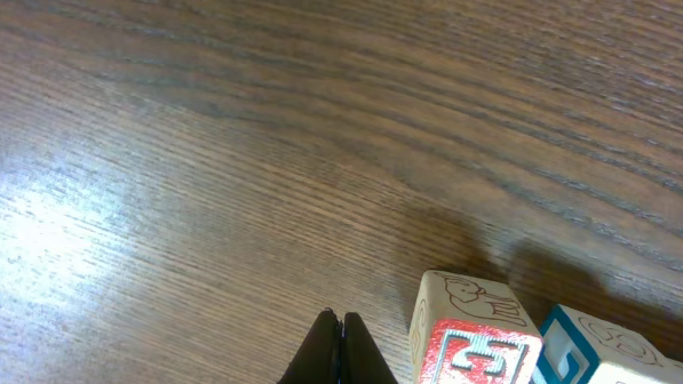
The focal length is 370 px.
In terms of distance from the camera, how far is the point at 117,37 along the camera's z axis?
12.3 centimetres

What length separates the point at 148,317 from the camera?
0.15 meters

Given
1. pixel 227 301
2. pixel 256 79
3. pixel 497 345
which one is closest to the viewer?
pixel 497 345

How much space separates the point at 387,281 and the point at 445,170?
4.4cm

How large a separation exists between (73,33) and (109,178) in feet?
0.17

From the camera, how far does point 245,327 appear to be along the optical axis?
0.14 metres

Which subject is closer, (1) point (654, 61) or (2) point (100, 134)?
(1) point (654, 61)

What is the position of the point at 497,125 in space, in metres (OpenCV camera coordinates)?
(0.049, -0.021, 0.117)

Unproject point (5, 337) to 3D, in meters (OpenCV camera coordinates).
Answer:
(-0.148, 0.064, 0.160)

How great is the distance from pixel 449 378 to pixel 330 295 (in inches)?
1.97

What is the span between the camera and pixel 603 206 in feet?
0.39

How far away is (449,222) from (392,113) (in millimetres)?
41

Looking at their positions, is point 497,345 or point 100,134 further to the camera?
point 100,134

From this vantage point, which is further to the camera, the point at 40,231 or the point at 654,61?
the point at 40,231

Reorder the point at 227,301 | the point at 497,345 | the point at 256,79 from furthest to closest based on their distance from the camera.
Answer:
the point at 227,301 → the point at 256,79 → the point at 497,345

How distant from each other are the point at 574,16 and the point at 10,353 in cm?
25.3

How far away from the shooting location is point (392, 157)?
0.12 metres

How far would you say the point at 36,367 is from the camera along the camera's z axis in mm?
162

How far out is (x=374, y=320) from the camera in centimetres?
13.7

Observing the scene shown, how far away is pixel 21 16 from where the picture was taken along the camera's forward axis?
0.12 metres

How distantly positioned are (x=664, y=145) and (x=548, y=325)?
2.64 inches

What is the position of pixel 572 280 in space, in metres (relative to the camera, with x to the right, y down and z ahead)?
(0.078, 0.030, 0.125)

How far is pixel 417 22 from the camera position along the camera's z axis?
0.368 ft
